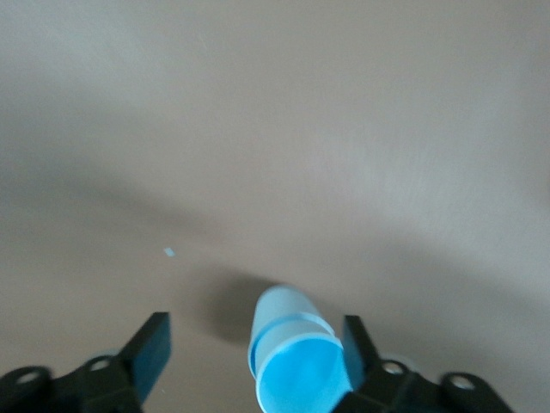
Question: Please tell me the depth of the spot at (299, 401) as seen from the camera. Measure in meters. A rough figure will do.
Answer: Looks like 0.23 m.

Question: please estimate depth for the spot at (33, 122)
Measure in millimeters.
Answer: I'd estimate 295 mm.

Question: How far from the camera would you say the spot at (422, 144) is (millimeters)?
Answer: Its depth is about 333 mm.

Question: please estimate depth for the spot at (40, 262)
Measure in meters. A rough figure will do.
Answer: Estimated at 0.32 m.

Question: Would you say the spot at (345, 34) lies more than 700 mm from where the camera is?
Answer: No

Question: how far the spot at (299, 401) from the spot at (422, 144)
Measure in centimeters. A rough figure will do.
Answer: My estimate is 26 cm.

